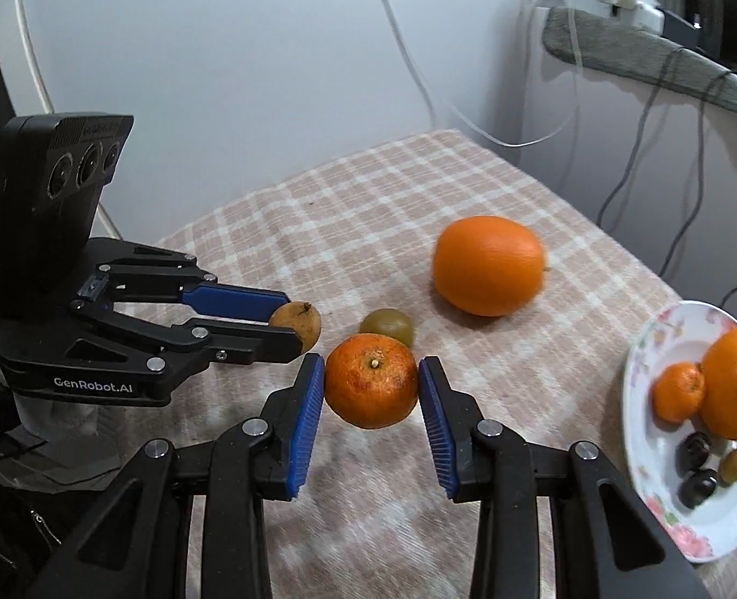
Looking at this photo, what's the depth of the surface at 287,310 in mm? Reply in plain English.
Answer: I'd say 158 mm.
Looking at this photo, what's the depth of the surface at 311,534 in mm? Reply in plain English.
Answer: I'd say 138 mm.
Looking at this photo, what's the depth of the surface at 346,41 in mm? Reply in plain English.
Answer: I'd say 283 mm.
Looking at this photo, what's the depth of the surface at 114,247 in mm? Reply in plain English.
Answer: I'd say 153 mm.
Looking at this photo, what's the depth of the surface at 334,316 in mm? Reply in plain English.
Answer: I'd say 228 mm.
